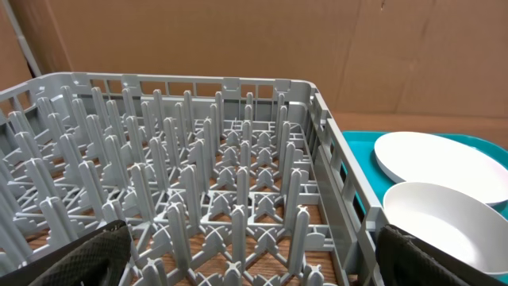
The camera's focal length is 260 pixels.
How much lateral travel brings the tool tip in line with the teal tray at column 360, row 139?

Approximately 20 centimetres to the right.

What's the depth to the teal tray?

48 centimetres from the camera.

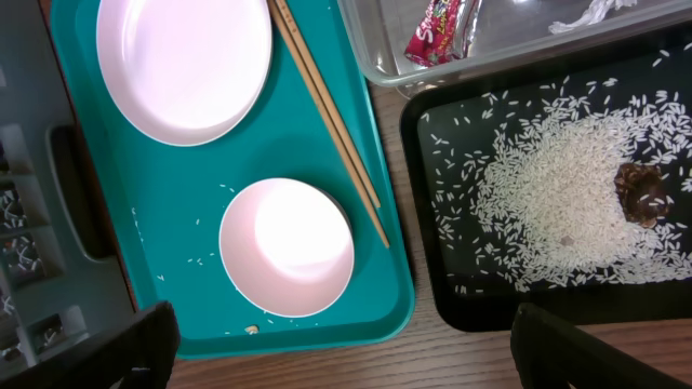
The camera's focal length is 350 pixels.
How much lateral travel brings the tool tip in line with the teal tray at column 162, row 179?

Approximately 19 centimetres to the left.

What's the depth to the pink-white plate at column 284, row 233?

33 centimetres from the camera.

